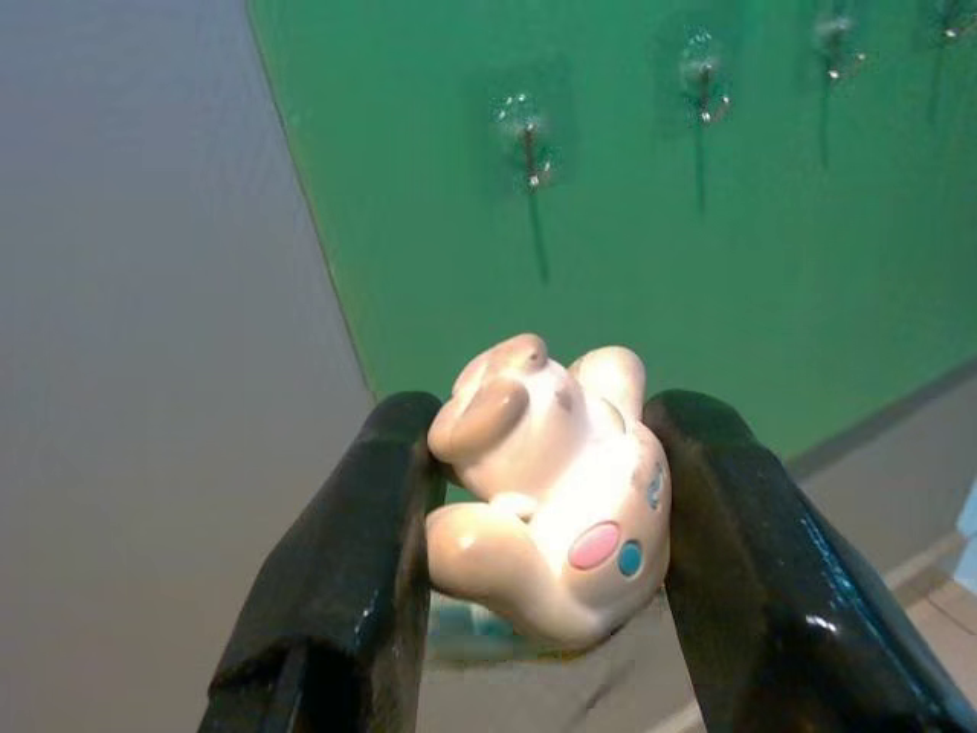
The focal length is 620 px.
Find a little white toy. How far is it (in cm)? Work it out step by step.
Location: (561, 548)
Opposite edges: (546, 644), (551, 360)
Size in pixels = sqrt((551 - 546)^2 + (644 - 360)^2) = 284 px
Actual size: about 3.4 cm
Distance = focal length * actual size / size in pixels = 620 * 3.4 / 284 = 7.4 cm
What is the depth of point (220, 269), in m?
0.246
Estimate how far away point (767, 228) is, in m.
0.370
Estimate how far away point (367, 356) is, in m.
0.286
